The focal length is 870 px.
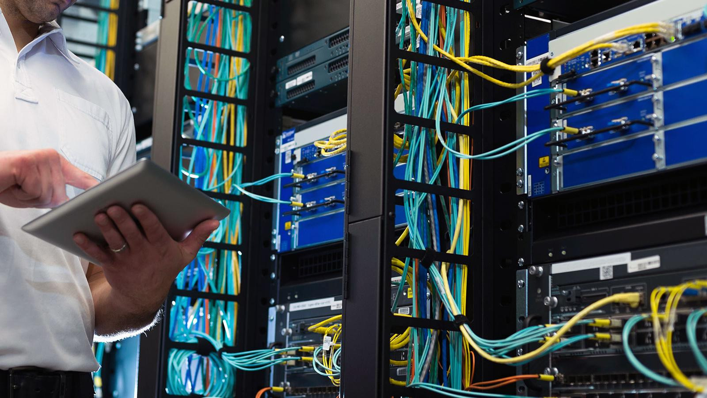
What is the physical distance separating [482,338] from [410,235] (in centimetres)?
22

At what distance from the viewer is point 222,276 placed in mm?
2312

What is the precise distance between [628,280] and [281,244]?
113 centimetres

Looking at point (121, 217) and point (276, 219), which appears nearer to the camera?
point (121, 217)

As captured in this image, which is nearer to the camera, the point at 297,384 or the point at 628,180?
the point at 628,180

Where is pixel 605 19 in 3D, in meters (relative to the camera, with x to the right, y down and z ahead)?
(0.42, -0.30, 1.45)

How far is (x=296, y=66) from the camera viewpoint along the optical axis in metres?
2.34

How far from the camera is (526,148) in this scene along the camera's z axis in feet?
5.24

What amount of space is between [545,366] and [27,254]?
873mm

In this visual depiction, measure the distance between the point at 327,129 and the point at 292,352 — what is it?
554 mm

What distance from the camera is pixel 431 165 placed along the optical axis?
1584mm

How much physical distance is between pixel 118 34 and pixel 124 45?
0.06 m

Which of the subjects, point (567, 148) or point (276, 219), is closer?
point (567, 148)

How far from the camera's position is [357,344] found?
1.47 m

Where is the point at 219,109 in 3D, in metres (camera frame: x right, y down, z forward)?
(-0.37, -0.25, 2.40)

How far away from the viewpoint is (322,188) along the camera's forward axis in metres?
2.12

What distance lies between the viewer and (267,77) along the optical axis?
2434 millimetres

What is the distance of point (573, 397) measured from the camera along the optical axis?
1396 mm

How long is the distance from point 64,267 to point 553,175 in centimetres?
85

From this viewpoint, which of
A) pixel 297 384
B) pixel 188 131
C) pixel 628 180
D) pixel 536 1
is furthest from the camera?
pixel 188 131

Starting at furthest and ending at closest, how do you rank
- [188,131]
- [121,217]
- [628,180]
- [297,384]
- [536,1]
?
1. [188,131]
2. [297,384]
3. [536,1]
4. [628,180]
5. [121,217]

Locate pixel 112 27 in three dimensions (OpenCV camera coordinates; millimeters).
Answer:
(-1006, -716, 3639)

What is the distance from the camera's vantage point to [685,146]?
129cm
